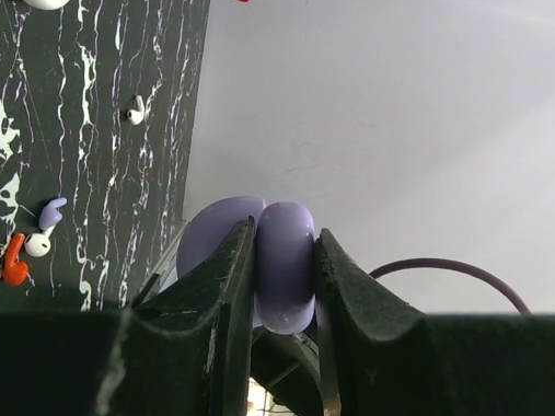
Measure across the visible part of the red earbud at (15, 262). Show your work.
Real span ≈ 3.3 cm
Endpoints: (15, 233), (15, 286)
Span in pixels = 286 − 233 = 53 px
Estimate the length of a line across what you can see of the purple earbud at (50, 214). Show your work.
Real span ≈ 2.3 cm
Endpoints: (46, 228), (56, 198)
Span in pixels = √((56 − 46)² + (228 − 198)²) = 32 px
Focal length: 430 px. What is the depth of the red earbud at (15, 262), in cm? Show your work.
Depth = focal length × real span ÷ span in pixels = 430 × 3.3 ÷ 53 = 26.8 cm
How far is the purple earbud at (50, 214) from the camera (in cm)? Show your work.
Depth = focal length × real span ÷ span in pixels = 430 × 2.3 ÷ 32 = 30.9 cm
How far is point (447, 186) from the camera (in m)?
0.794
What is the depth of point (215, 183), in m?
0.809
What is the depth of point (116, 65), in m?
0.383
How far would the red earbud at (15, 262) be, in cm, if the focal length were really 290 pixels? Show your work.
Depth = focal length × real span ÷ span in pixels = 290 × 3.3 ÷ 53 = 18.1 cm
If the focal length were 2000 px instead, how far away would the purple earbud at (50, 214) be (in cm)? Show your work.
Depth = focal length × real span ÷ span in pixels = 2000 × 2.3 ÷ 32 = 143.8 cm
